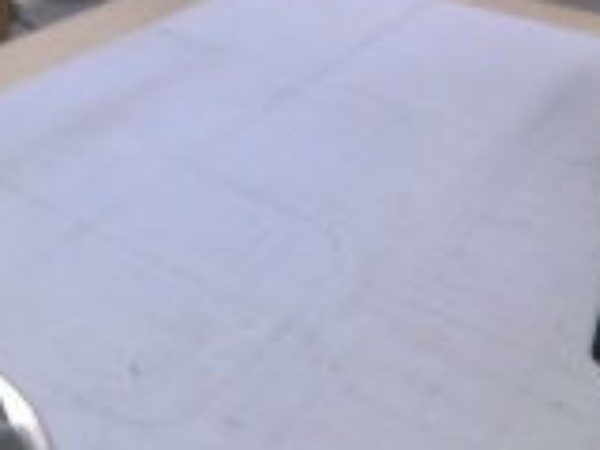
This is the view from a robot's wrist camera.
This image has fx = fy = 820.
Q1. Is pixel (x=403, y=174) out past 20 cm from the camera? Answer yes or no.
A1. Yes.

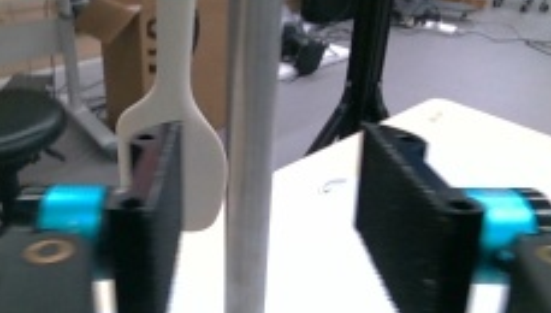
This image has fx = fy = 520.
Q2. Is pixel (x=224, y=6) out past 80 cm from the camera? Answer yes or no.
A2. Yes.

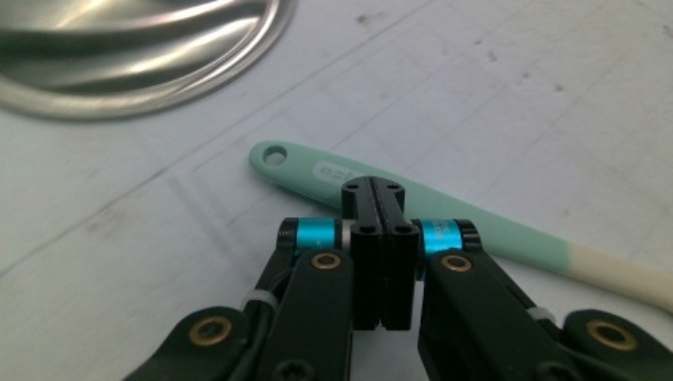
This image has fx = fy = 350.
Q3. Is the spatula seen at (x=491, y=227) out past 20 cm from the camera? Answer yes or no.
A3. No.

